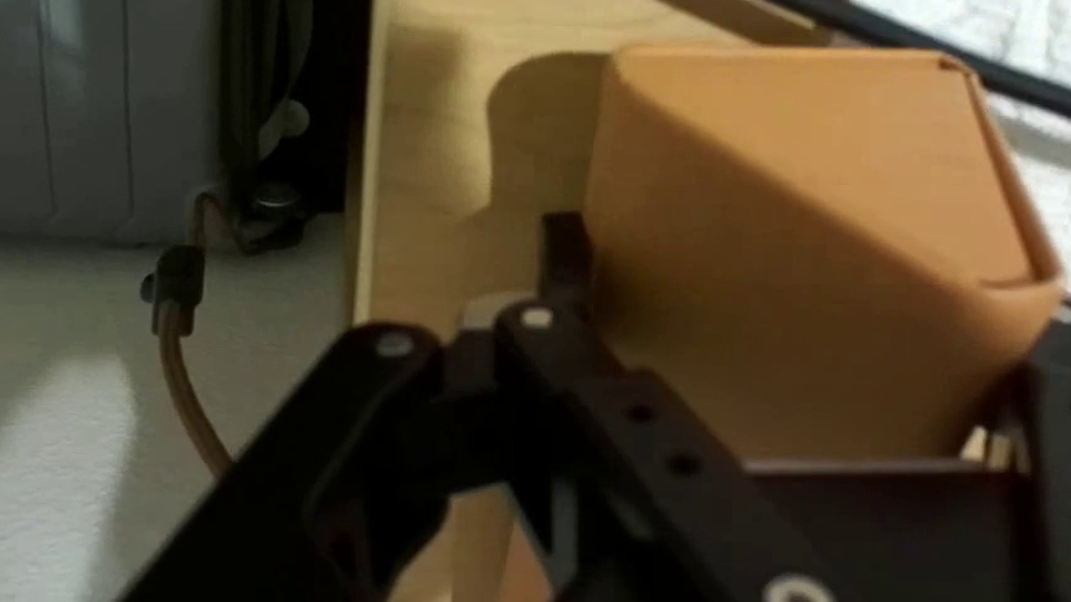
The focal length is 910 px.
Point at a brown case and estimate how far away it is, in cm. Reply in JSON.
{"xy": [817, 217], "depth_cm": 12.0}
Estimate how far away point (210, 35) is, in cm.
71.8
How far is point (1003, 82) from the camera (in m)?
0.17
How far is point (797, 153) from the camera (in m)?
0.13
